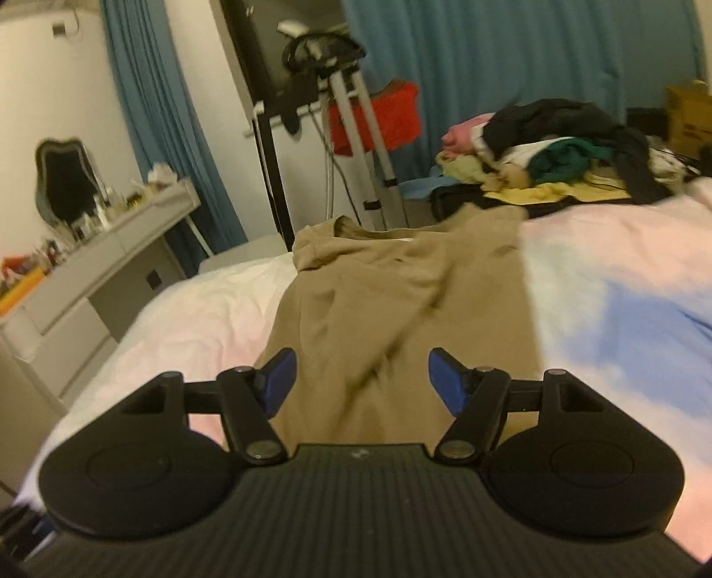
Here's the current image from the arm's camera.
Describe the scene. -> This is a bedroom with a tan garment spread out on a pale, multicoloured bed. Behind it are a pile of clothes, blue curtains and what looks like folded exercise equipment, with a white dressing table and mirror on the left. The gripper's two black fingers with blue pads are in the foreground.
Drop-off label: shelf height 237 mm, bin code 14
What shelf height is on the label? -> The shelf height on the label is 237 mm.
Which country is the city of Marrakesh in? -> Marrakesh is in Morocco.
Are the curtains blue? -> Yes, the curtains are blue.
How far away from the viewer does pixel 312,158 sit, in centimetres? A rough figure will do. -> 149 cm
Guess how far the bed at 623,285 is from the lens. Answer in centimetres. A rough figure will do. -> 26 cm
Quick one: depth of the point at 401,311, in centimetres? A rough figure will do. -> 31 cm
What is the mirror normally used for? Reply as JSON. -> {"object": "mirror", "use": "seeing your own reflection"}
